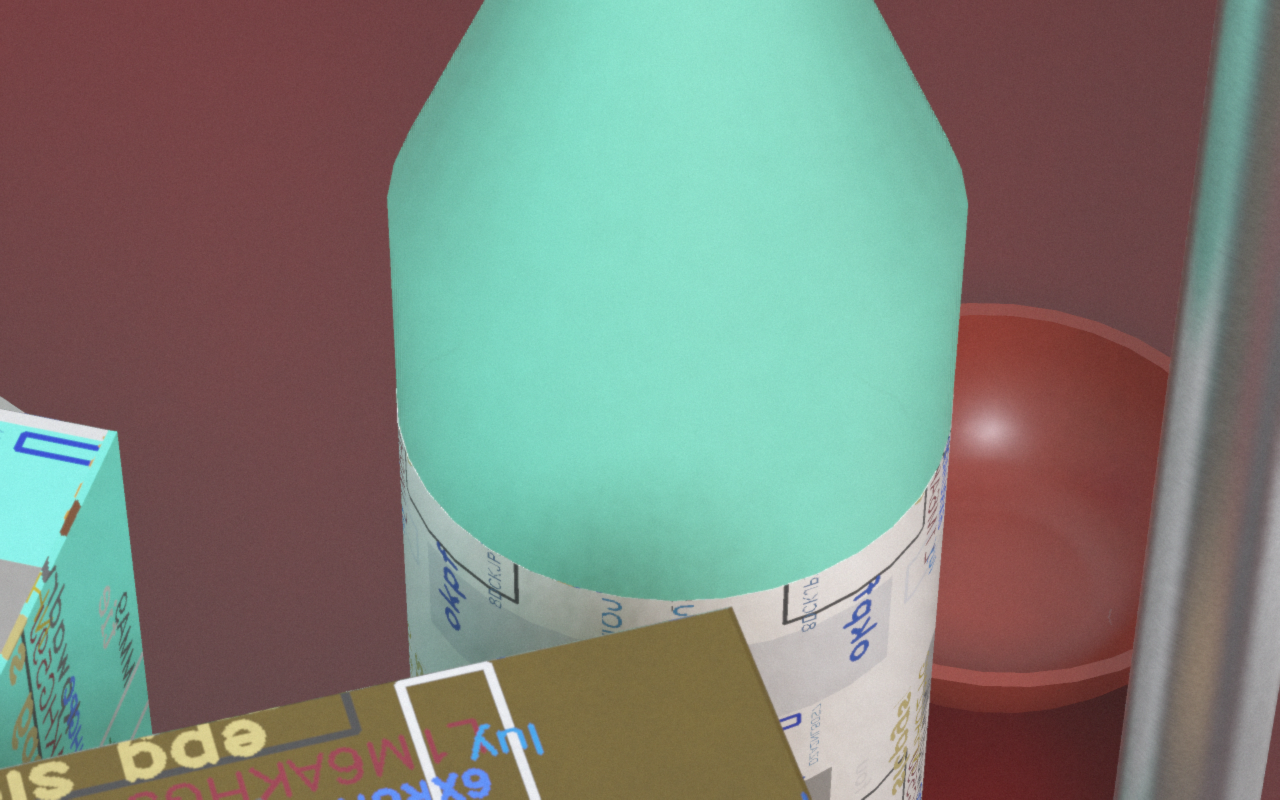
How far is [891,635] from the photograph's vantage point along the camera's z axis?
60.5cm

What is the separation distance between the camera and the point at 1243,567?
597mm

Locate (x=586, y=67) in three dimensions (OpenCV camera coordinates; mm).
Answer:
(-7, -40, 539)

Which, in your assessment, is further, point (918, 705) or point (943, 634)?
point (943, 634)

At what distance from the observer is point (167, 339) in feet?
2.699

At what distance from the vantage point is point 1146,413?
2.566ft

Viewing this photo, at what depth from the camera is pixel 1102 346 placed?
78.4cm

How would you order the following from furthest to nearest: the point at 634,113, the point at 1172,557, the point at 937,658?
the point at 937,658 > the point at 1172,557 > the point at 634,113

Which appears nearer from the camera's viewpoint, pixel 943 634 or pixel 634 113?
pixel 634 113

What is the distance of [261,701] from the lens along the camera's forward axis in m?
0.762

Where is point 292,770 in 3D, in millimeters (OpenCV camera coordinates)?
(-36, 39, 464)

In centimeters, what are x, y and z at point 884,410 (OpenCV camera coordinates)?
(3.1, 0.1, 56.8)

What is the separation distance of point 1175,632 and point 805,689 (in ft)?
0.175

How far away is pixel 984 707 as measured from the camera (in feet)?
2.419

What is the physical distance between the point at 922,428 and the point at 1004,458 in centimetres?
21.4

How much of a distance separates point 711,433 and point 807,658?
0.050 meters

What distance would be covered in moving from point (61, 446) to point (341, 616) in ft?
0.807

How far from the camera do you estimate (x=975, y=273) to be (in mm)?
836

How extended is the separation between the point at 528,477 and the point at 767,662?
1.79 inches

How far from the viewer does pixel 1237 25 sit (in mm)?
533

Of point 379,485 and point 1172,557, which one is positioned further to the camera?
point 379,485

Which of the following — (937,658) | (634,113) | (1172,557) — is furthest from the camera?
(937,658)

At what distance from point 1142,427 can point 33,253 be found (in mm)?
214
